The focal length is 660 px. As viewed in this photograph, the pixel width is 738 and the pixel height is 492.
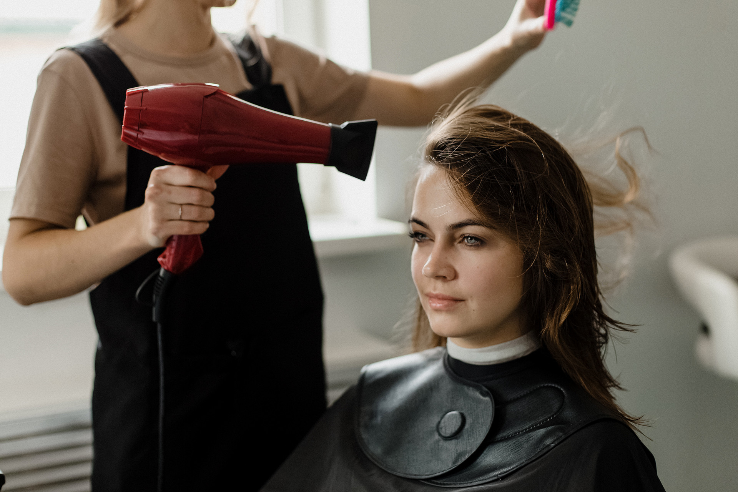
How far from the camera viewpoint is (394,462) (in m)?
0.94

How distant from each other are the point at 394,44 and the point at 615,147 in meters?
0.66

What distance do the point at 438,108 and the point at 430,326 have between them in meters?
0.47

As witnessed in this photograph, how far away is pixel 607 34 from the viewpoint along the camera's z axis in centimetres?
98

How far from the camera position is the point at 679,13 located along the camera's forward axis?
2.67ft

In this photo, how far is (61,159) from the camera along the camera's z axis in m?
0.89

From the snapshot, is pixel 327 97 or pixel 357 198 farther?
pixel 357 198

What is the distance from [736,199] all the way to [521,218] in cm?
27

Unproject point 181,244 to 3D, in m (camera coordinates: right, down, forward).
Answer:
(-0.23, 0.00, 0.82)

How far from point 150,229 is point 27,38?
1.13 m

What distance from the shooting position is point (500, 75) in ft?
3.86

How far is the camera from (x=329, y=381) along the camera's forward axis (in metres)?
1.55

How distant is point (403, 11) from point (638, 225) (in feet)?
2.52

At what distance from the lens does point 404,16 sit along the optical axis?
157 cm

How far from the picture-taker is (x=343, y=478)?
98 centimetres

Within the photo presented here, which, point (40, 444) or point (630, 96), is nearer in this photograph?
point (630, 96)

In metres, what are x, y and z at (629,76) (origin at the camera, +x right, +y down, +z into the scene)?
(0.39, -0.25, 0.98)

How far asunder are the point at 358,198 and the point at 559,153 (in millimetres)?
947

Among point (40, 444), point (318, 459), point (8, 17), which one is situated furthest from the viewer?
point (8, 17)

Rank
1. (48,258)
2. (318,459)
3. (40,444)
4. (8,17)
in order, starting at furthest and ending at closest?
(8,17)
(40,444)
(318,459)
(48,258)

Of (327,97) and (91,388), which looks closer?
(327,97)

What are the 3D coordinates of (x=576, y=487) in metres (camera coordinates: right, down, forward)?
(0.24, 0.28, 0.76)

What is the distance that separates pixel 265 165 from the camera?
1.07 metres
